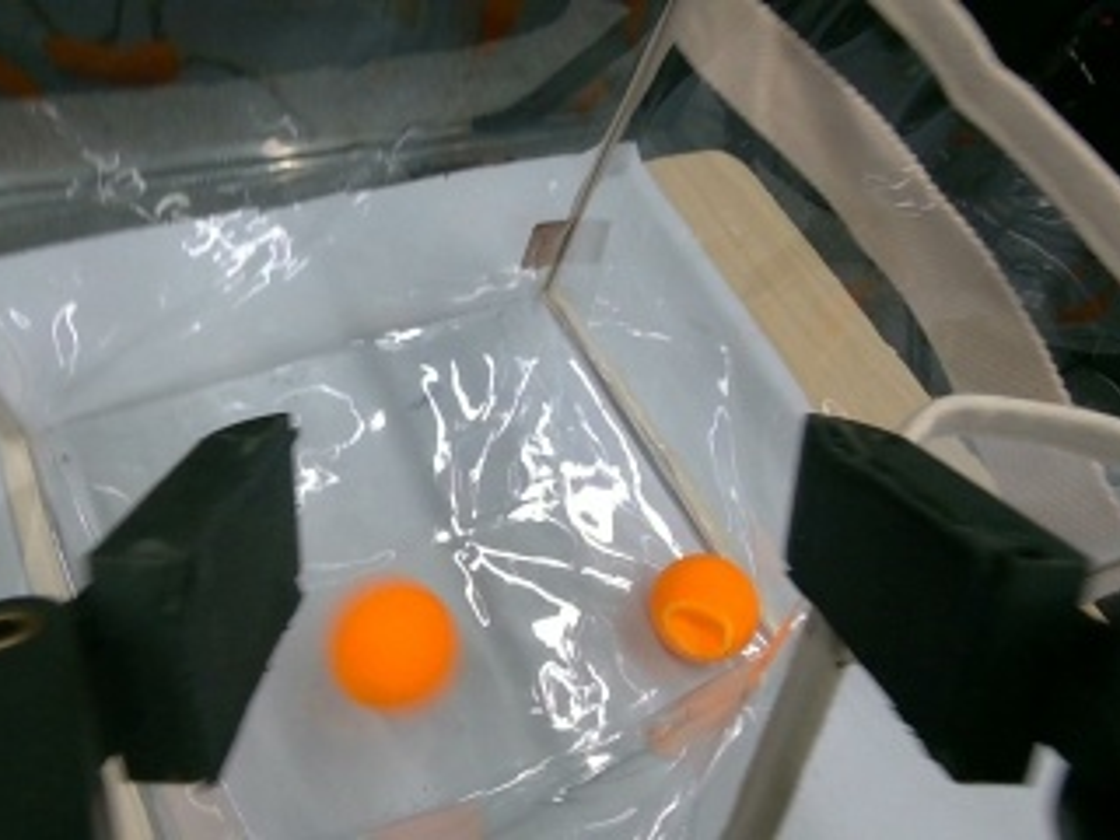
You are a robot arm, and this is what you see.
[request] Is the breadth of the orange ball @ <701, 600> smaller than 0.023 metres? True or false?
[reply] false
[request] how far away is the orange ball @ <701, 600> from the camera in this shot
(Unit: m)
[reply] The orange ball @ <701, 600> sits about 0.272 metres away.
